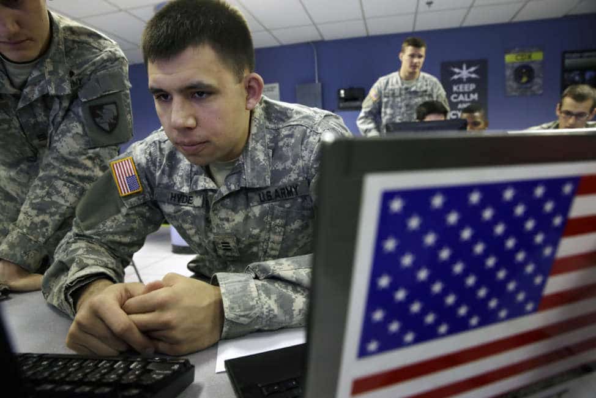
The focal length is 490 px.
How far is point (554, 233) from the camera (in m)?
0.489
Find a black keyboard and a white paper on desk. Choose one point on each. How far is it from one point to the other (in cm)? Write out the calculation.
Black keyboard: pixel (104, 376), depth ≈ 60.7 cm
White paper on desk: pixel (257, 344), depth ≈ 74.2 cm
Gap in the image plane ≈ 18.0 cm
Depth gap = 74.2 − 60.7 = 13.5 cm
Total distance = √(gap in the image plane² + depth gap²) = √(18.0² + 13.5²) = 22.5 cm
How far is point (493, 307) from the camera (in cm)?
48.9
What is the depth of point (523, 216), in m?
0.472
